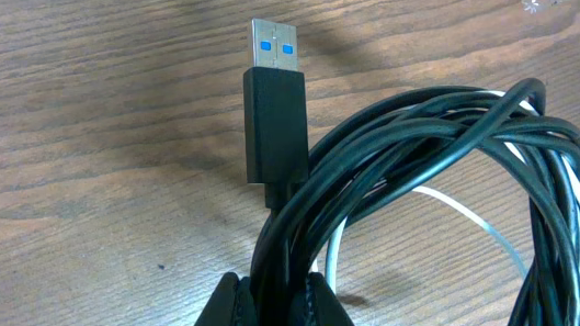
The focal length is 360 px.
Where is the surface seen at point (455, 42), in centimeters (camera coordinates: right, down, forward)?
(13.0, -9.5, 28.7)

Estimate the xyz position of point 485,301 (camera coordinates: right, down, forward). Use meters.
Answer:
(0.141, 0.100, 0.260)

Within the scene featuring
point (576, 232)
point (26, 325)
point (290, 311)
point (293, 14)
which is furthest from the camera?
point (293, 14)

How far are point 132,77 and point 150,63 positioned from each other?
0.051 feet

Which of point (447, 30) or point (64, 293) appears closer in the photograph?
point (64, 293)

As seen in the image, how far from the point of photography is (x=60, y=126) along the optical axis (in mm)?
215

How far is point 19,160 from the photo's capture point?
8.16 inches

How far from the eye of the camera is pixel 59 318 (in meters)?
0.200

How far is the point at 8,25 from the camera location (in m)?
0.217

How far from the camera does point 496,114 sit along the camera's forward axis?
0.098 meters

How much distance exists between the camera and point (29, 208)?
0.672 feet

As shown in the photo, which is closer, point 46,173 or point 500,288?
point 46,173

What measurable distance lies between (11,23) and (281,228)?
240mm

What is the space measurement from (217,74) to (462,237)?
210mm

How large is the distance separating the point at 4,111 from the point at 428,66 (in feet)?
0.956

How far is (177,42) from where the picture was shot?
0.239 meters

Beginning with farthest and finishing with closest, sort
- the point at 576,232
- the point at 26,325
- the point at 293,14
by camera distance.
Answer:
the point at 293,14, the point at 26,325, the point at 576,232

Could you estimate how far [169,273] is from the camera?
216 mm

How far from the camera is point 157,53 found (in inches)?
9.24

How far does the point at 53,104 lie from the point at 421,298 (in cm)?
27.5

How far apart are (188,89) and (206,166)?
53mm

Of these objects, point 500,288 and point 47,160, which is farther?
point 500,288

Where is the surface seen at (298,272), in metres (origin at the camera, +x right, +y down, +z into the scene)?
(0.002, 0.027, 0.089)
